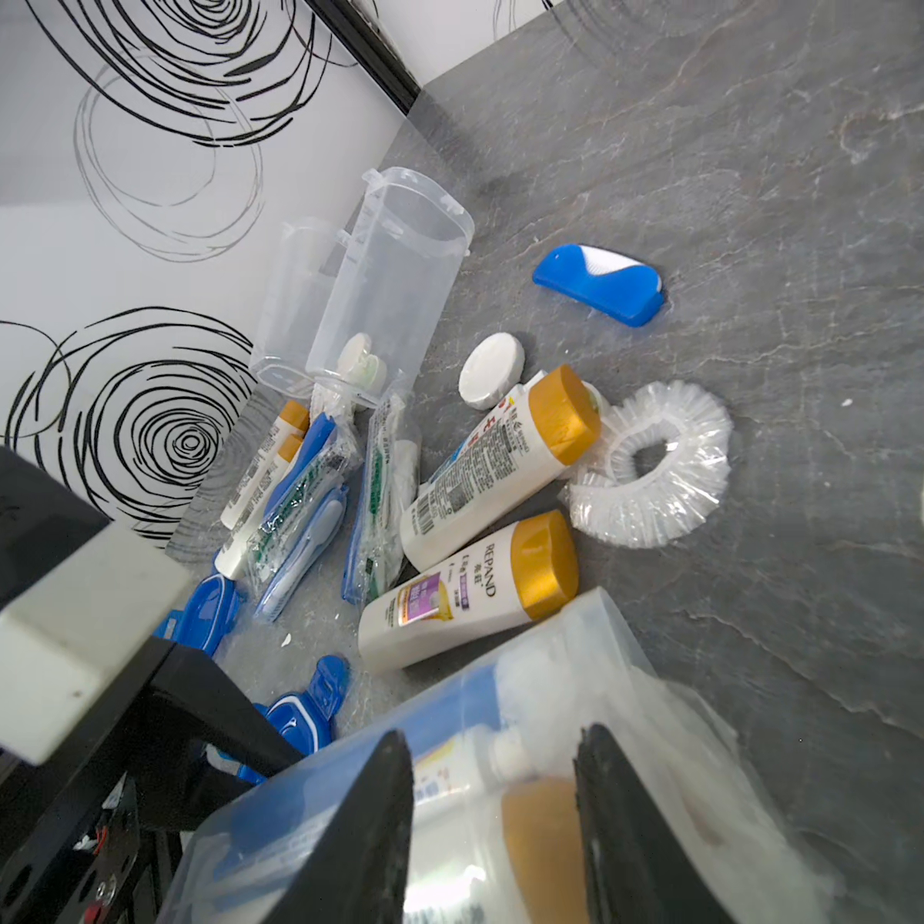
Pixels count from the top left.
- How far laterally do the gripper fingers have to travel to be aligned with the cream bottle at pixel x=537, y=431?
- Just about 1.6 centimetres right.
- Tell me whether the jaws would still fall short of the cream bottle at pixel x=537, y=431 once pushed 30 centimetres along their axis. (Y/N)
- N
